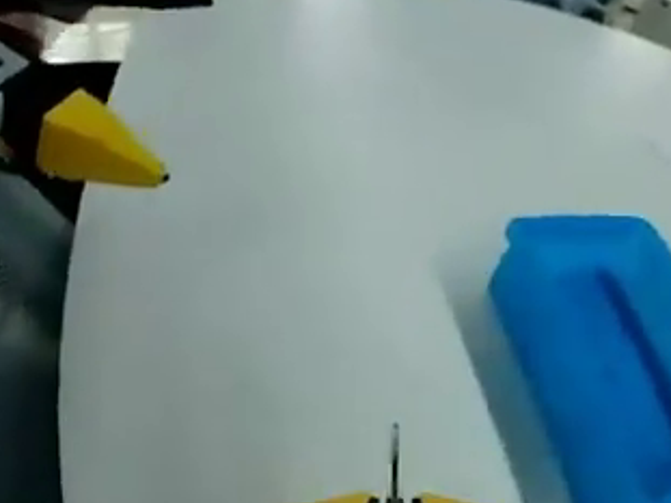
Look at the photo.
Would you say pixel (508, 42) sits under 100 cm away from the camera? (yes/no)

Yes

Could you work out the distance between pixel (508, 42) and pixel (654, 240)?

It's about 42.4 cm.

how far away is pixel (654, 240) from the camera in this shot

It's about 24.3 cm away.

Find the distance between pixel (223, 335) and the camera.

22.7 cm or so.

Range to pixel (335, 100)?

About 38.1 cm.

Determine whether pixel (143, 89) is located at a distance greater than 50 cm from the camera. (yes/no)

No

